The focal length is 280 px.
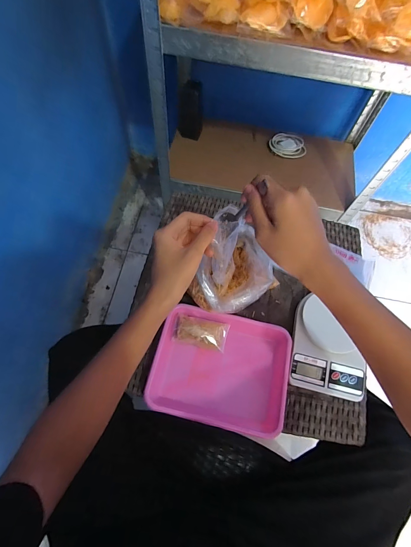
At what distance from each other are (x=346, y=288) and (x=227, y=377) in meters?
0.289

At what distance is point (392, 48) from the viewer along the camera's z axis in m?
0.475

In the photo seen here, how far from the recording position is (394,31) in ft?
1.494

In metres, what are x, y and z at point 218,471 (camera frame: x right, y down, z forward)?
(0.025, 0.385, 0.552)

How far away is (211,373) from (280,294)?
0.678 ft

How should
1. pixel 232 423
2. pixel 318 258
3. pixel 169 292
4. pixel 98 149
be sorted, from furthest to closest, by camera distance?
pixel 98 149, pixel 232 423, pixel 169 292, pixel 318 258

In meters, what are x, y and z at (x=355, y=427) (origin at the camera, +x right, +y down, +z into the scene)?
(0.251, 0.257, 0.474)

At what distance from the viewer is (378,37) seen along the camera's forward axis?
467 millimetres

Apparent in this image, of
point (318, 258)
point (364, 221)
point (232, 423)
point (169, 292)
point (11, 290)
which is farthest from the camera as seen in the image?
point (364, 221)

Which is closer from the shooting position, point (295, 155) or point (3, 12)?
point (3, 12)

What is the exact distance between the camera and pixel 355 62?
1.654 ft

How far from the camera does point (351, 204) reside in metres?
0.811

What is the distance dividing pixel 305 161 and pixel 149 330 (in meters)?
0.801

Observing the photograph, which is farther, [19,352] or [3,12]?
[19,352]

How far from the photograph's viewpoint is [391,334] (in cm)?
26.3

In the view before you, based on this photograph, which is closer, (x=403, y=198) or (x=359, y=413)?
(x=359, y=413)

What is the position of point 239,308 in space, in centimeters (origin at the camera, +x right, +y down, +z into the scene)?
(5.6, 5.8, 46.7)

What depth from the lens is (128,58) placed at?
911 mm

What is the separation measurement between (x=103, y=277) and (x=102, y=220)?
202mm

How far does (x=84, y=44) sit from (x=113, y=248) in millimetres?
587

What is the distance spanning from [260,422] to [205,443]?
182mm

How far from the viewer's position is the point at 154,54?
55.6 cm

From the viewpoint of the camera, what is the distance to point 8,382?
2.046ft
